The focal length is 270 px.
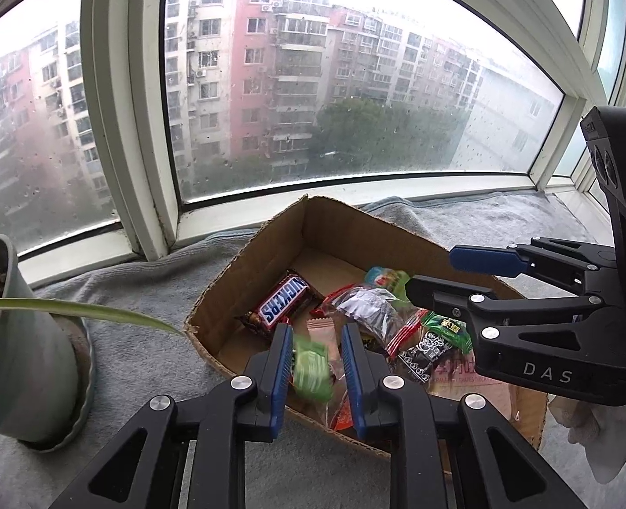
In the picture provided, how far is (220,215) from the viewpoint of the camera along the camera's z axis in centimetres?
28.0

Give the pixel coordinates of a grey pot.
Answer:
[18, 343]

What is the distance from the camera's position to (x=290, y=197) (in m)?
0.315

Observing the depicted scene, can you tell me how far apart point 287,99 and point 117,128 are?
0.545 feet

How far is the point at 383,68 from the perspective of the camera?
9.72 inches

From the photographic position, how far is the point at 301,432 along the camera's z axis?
0.537 feet

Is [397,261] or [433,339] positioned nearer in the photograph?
[433,339]

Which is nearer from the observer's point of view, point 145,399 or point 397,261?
point 145,399

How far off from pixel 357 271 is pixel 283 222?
0.090 meters

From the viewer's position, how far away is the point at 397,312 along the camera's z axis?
190 mm

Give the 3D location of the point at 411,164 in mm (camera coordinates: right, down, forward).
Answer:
(149, -138, 378)

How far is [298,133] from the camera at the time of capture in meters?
0.275

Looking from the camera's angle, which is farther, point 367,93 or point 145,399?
point 367,93

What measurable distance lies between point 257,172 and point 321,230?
0.101m

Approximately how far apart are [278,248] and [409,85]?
0.842 feet

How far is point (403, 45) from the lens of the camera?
22.8cm

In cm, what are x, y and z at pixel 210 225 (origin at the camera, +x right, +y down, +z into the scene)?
(-10.9, -3.2, 27.2)

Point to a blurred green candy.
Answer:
(311,372)

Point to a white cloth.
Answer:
(586, 417)

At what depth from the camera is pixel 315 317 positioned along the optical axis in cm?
21.7
